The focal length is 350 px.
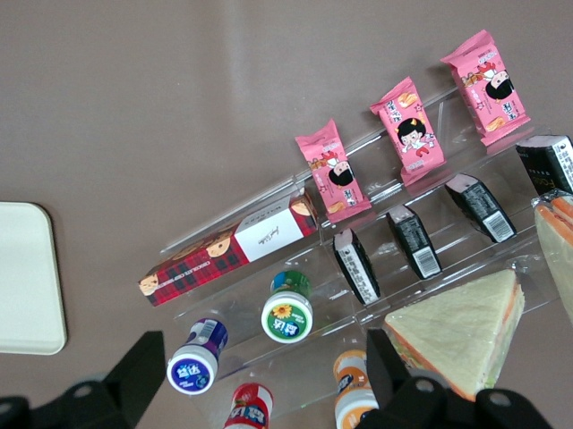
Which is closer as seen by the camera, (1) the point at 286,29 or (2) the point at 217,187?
(1) the point at 286,29

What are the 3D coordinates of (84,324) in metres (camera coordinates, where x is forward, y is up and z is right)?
(0.584, -0.188, -0.351)

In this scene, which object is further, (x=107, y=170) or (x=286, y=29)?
(x=107, y=170)

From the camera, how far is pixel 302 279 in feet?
1.396

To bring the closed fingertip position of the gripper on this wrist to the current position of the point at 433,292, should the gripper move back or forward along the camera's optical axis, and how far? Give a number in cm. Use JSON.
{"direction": "forward", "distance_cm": 21.4}

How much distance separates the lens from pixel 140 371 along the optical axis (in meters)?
0.116

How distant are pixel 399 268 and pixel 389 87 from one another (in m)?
0.252

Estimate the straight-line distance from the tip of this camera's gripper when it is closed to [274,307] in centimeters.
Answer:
21.3

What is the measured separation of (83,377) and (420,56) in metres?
0.753

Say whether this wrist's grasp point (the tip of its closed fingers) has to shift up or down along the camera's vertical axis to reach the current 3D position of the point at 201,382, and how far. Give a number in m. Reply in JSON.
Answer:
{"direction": "down", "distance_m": 0.137}

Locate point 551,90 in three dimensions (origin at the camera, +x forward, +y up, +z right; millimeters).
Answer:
(456, 166, 348)

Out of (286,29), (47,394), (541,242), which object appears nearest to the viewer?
(541,242)

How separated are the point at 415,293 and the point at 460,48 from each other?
0.293 meters

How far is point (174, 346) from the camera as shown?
0.579 metres

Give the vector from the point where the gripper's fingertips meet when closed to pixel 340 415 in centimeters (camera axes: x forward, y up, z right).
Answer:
(16.0, -13.1, 5.6)

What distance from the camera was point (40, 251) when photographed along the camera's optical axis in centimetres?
55.7

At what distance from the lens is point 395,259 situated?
48.7cm

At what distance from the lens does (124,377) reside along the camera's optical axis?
0.347ft

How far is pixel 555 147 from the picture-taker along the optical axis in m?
0.334

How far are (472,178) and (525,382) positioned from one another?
0.405 meters

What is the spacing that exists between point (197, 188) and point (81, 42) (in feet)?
0.855

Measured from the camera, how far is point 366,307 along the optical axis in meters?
0.387

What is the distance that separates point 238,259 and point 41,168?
36.5 centimetres

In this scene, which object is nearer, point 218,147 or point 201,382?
point 201,382

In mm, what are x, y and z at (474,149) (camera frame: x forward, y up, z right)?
(476, 91, 255)

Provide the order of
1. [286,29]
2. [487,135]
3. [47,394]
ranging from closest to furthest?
[487,135] < [286,29] < [47,394]

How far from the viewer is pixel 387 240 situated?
483 mm
